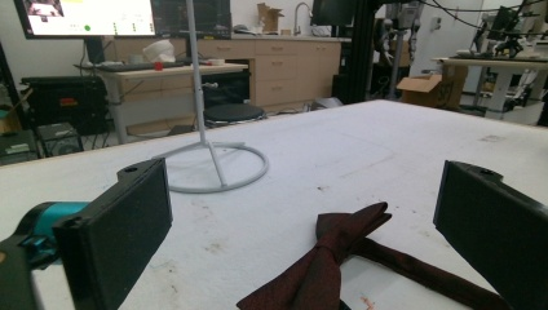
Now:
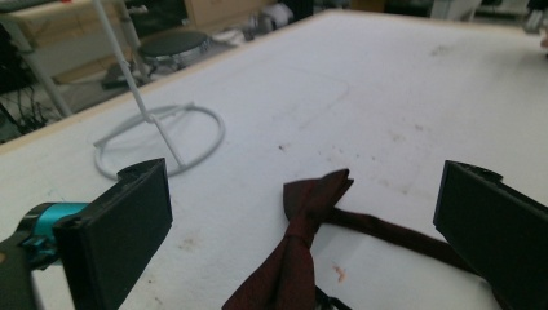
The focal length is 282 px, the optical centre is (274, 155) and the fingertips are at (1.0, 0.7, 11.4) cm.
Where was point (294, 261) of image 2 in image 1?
[321, 266]
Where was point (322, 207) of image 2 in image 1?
[355, 232]
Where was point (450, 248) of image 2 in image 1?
[502, 303]
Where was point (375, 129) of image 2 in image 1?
[418, 189]
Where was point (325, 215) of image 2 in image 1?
[357, 243]
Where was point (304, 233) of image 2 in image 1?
[335, 247]
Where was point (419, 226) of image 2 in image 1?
[464, 278]
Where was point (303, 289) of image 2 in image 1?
[327, 290]
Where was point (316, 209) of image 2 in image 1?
[349, 231]
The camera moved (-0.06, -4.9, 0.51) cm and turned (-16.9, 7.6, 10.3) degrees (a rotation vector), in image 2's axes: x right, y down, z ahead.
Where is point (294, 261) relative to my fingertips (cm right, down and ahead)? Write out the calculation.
In image 1: (321, 266)
Lens distortion: small
With the camera's turn undone = (321, 266) rotated by (16.9, -7.6, -10.3) degrees = (292, 171)
Shift in y = 171 - 261 = -90 px
Pixels from centre = 171 - 155 = 16 px
Depth = (focal length × move down - pixels from centre × move ahead) / shift = (282 × (-4.9) - 16 × 0.51) / (-90) = (-1381.8 - 8.16) / (-90) = -1389.96 / (-90) = 15.4 cm
Right of the camera = (x - centre x) × depth / focal length = (294 - 274) × 15.4 / 282 = 1.1 cm
Down from the camera = (y - centre y) × depth / focal length = (261 - 155) × 15.4 / 282 = 5.8 cm
Offset = (right, down, depth) - fingertips = (1.1, 5.8, 15.4) - (1.0, 0.7, 11.4) = (0.1, 5.1, 4.0) cm
Between the fingers? no
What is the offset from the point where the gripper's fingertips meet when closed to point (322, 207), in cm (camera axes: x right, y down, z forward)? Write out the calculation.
In image 1: (355, 232)
Lens distortion: small
With the camera's turn undone = (355, 232) rotated by (16.9, -7.6, -10.3) degrees = (318, 135)
Shift in y = 135 - 207 = -72 px
Pixels from centre = 135 - 155 = -20 px
Depth = (focal length × move down - pixels from centre × move ahead) / shift = (282 × (-4.9) - (-20) × 0.51) / (-72) = (-1381.8 - (-10.2)) / (-72) = -1371.6 / (-72) = 19.0 cm
Right of the camera = (x - centre x) × depth / focal length = (322 - 274) × 19.0 / 282 = 3.2 cm
Down from the camera = (y - centre y) × depth / focal length = (207 - 155) × 19.0 / 282 = 3.5 cm
Offset = (right, down, depth) - fingertips = (3.2, 3.5, 19.0) - (1.0, 0.7, 11.4) = (2.2, 2.8, 7.6) cm
Between the fingers? no
